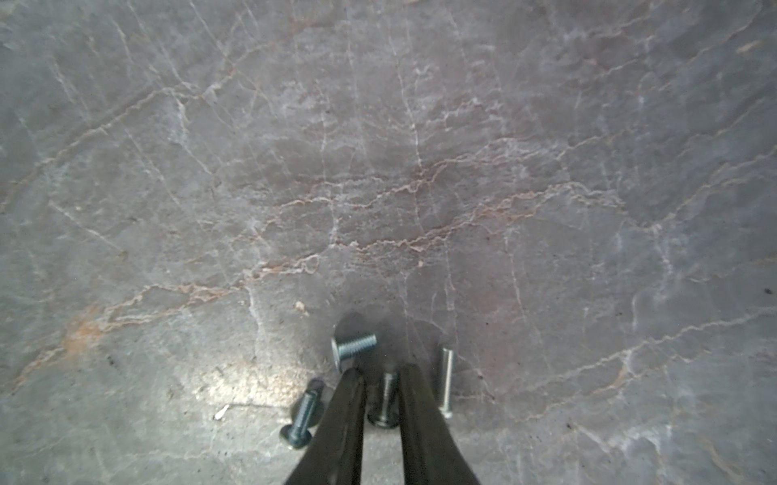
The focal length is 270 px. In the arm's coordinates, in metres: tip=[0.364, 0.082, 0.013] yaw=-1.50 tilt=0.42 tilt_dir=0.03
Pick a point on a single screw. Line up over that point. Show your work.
Single screw: at (384, 399)
Going straight down, the gripper lands at: (384, 382)
Gap right in the image ≈ -0.001 m
Gap up in the image ≈ 0.006 m (as if seen from straight overhead; perspective puts the point's pixel below the landing spot)
Image right, in the arm's axes = (cos(yaw), sin(yaw)) = (cos(-1.50), sin(-1.50)) = (0.071, -0.997)
Image up, in the arm's axes = (-sin(yaw), cos(yaw)) = (0.997, 0.071)
Move = gap right × image right + gap up × image up = -0.001 × (0.071, -0.997) + 0.006 × (0.997, 0.071) = (0.006, 0.001) m
Goal = tip + move = (0.364, 0.082) + (0.006, 0.001) = (0.370, 0.083) m
Distance to move = √(0.006² + 0.001²) = 0.006 m
Lined up before the move (within 0.02 m)? 0.006 < 0.02, so yes
